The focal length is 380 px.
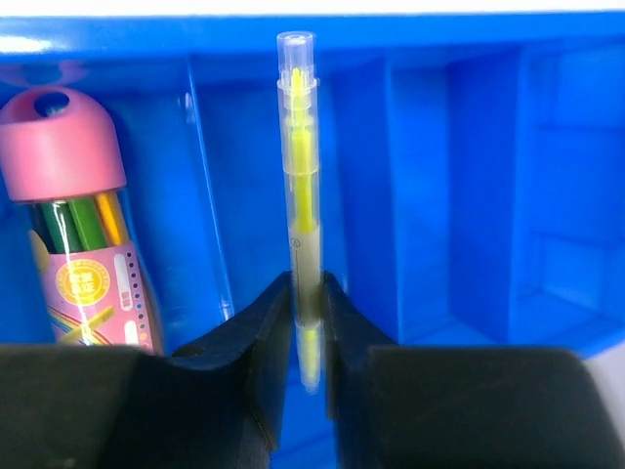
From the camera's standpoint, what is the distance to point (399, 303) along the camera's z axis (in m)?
0.199

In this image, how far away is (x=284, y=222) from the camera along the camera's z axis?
0.732ft

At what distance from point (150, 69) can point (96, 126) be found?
3.8 centimetres

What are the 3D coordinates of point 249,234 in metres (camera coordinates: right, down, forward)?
(-0.040, 0.001, 0.217)

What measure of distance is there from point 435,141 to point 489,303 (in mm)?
110

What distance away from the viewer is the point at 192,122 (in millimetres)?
186

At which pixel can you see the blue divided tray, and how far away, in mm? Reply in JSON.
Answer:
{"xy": [469, 195], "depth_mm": 243}

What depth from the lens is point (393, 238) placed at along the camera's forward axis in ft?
0.628

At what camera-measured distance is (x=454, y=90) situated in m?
0.234

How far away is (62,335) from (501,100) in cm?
24.0

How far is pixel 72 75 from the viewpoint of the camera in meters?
0.126

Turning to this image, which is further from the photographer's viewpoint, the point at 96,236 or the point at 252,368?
the point at 96,236

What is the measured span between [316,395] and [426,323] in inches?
4.07

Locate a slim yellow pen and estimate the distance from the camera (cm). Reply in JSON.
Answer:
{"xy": [301, 166], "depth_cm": 12.0}

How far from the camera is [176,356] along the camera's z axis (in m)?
0.071

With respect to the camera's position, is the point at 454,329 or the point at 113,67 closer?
the point at 113,67

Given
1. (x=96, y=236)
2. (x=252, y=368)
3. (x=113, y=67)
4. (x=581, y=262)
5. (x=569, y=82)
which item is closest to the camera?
(x=252, y=368)

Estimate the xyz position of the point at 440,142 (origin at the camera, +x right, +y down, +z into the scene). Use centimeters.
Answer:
(7.8, -5.8, 24.8)

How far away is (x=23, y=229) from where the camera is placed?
16.5 centimetres

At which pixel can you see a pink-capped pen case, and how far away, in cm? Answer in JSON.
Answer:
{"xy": [83, 244], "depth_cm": 15.1}
